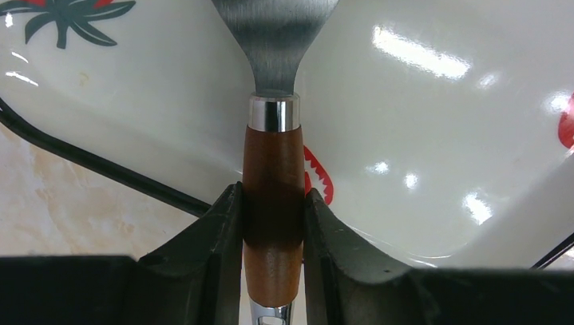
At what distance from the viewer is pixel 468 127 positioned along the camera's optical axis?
0.140m

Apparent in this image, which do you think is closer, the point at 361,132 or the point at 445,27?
the point at 445,27

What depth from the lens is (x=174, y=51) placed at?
0.446 feet

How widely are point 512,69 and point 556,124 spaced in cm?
3.0

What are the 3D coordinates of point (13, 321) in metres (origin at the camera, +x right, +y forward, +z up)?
(-0.024, 0.030, -0.014)

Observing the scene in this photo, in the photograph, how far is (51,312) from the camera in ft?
0.100

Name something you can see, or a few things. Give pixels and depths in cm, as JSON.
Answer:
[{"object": "strawberry tray", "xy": [423, 120], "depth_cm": 14.1}, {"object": "metal spatula", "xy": [275, 17], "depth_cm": 10.9}]

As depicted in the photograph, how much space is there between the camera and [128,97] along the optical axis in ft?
0.486

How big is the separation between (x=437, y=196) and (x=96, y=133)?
0.158 metres

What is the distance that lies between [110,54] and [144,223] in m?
0.095

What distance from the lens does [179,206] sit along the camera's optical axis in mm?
159

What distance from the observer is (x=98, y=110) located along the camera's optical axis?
0.500 ft

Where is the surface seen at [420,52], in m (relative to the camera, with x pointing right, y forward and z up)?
(0.049, 0.128, 0.041)

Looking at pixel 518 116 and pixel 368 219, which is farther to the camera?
pixel 368 219

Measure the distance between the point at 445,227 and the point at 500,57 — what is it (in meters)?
0.079

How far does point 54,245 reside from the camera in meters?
0.208

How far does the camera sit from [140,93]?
14.7cm

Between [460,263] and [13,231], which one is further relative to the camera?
[13,231]
